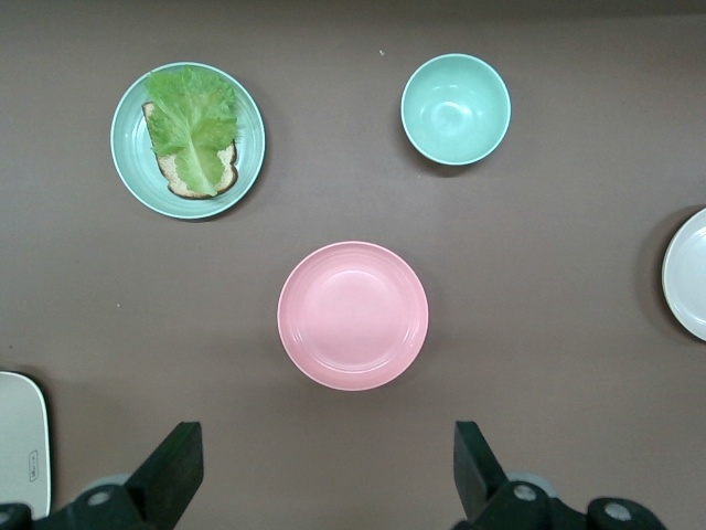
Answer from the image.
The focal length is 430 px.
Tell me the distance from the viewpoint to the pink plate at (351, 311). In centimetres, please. 57.9
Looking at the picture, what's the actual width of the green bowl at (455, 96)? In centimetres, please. 13.3
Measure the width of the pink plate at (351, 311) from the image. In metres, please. 0.195
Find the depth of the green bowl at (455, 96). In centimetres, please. 55.6
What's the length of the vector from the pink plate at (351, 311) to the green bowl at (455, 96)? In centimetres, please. 31.4
